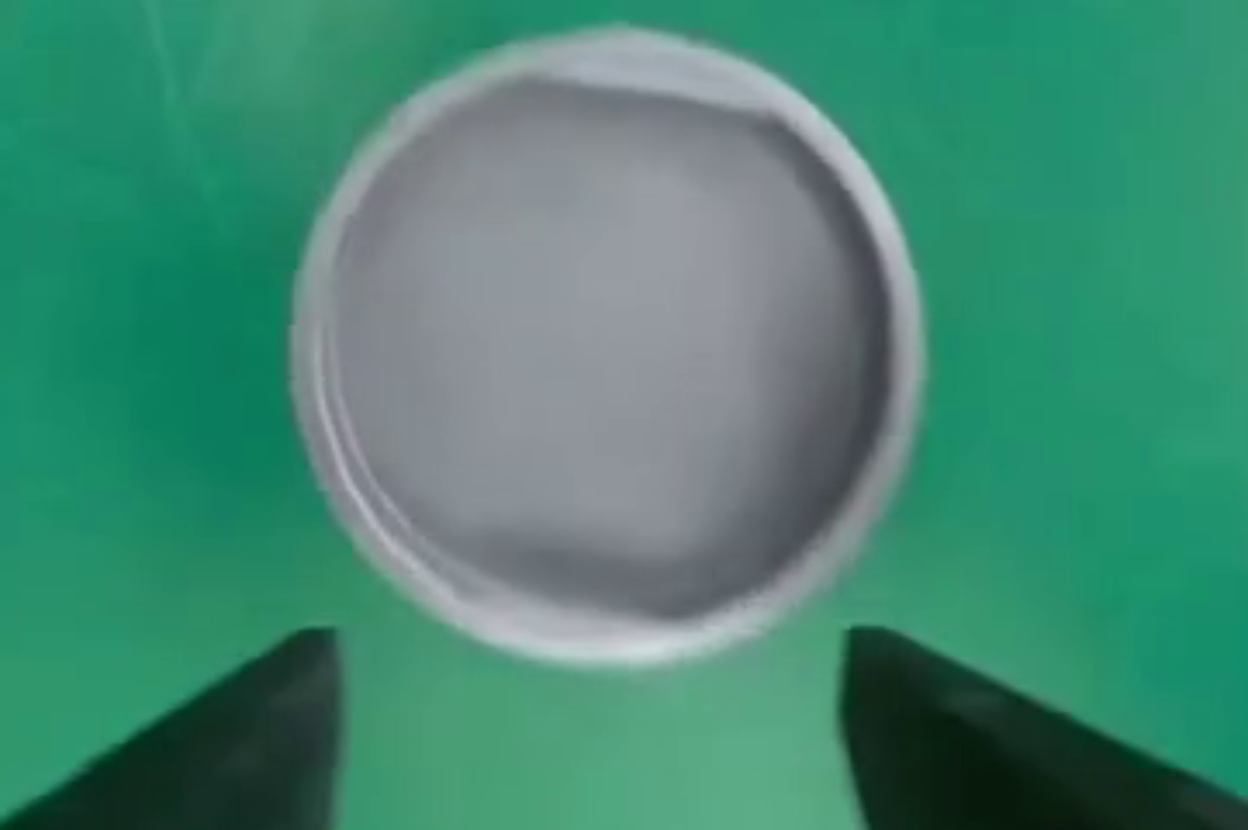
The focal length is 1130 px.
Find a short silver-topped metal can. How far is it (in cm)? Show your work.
Location: (603, 333)
Endpoints: (606, 29), (606, 665)
Apparent size = 665 - 29 = 636 px
True size ≈ 7.0 cm
Depth = focal length * true size / apparent size = 1130 * 7.0 / 636 = 12.4 cm
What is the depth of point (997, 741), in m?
0.080
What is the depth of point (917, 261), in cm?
14.6
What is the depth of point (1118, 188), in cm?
14.3
